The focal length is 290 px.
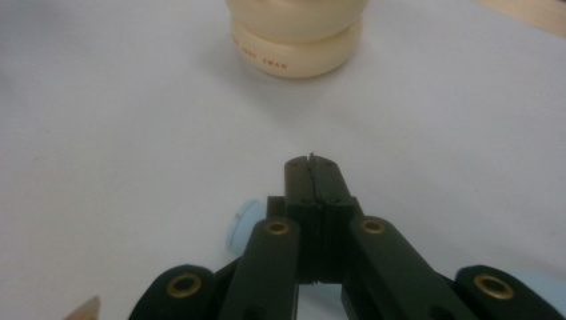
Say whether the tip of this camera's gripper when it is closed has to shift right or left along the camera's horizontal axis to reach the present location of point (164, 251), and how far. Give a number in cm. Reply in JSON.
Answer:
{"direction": "left", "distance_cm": 7.6}

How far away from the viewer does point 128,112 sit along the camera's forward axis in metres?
0.216

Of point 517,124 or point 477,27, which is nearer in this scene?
point 517,124

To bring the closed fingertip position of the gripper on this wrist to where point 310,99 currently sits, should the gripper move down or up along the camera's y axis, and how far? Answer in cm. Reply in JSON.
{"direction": "up", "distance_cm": 5.2}

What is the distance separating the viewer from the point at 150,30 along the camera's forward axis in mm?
263

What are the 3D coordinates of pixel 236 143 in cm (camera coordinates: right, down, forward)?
(-3.1, -1.1, 20.0)

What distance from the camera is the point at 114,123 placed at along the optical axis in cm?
21.1

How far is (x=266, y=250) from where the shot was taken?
0.062 m

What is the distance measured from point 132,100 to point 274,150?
0.389 feet

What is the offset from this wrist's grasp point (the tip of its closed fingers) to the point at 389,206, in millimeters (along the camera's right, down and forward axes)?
(56, 22, 63)

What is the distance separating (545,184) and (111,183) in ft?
0.901

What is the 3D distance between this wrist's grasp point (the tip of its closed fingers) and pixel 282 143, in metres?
0.090

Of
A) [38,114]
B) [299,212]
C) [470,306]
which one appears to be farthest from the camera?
[38,114]

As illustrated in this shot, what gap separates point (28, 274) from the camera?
16.0cm

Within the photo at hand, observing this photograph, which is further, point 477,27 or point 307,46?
point 477,27

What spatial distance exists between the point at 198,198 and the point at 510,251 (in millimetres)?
182

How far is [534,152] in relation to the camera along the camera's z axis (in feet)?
0.627

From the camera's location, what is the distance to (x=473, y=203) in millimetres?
175

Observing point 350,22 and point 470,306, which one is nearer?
point 470,306

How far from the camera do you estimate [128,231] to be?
0.560 ft

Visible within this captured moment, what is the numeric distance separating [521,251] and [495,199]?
3.1cm

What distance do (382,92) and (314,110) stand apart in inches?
2.18

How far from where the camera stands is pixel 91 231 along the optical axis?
0.561 ft

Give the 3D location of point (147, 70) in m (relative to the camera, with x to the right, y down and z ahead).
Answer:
(-0.111, -0.074, 0.238)

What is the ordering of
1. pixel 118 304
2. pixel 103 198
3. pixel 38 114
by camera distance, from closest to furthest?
pixel 118 304 → pixel 103 198 → pixel 38 114

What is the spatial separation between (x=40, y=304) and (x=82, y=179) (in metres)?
0.073

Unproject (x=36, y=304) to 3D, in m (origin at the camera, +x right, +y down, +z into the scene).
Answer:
(-0.129, 0.076, 0.152)
